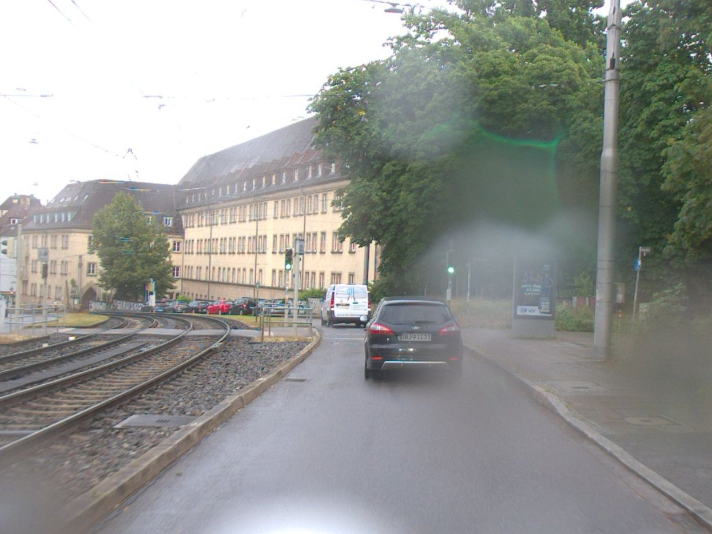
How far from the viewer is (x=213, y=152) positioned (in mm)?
37087

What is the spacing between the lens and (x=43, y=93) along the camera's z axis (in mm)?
19560

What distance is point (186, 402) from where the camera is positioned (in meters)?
12.5

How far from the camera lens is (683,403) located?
474 inches

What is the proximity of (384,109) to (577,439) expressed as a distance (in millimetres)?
47954

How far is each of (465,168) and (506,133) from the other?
3.43 m

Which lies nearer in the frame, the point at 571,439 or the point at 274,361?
the point at 571,439

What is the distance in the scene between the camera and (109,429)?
33.5 feet

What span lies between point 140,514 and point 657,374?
12243mm

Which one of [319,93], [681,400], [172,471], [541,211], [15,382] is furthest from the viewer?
[319,93]

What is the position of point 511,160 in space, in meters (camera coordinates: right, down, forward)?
(8.87, -5.78, 52.30)

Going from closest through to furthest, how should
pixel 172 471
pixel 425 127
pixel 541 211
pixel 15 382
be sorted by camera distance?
pixel 172 471
pixel 15 382
pixel 541 211
pixel 425 127

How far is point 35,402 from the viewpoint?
13.3 meters

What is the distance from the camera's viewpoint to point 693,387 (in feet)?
45.9

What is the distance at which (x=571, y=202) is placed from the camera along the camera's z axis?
49.4 m

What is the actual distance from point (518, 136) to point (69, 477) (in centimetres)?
4849

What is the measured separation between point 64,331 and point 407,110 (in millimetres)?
29567

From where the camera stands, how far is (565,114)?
5024cm

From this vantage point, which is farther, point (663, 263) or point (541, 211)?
point (541, 211)

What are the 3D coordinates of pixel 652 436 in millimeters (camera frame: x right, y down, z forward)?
(3108, 1695, 9487)

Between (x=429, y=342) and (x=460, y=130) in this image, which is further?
(x=460, y=130)

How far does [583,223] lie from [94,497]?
40.8 meters

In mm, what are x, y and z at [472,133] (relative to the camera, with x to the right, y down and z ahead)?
(6480, -7096, 51363)
